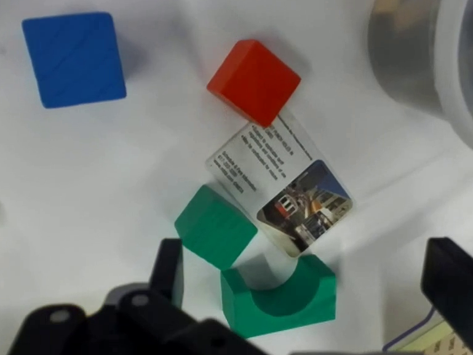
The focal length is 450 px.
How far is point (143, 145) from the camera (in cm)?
23.2
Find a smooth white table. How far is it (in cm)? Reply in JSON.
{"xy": [82, 173], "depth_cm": 22.9}
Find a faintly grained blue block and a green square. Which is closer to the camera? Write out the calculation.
Faintly grained blue block: at (76, 61), depth: about 15.9 cm
Green square: at (214, 227), depth: about 22.3 cm
Compare the depths: 15.9 < 22.3
Closer to the camera: faintly grained blue block
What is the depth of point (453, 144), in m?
0.276
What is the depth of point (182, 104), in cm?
23.0
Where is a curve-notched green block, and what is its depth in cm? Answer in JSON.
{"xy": [282, 306], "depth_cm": 25.7}
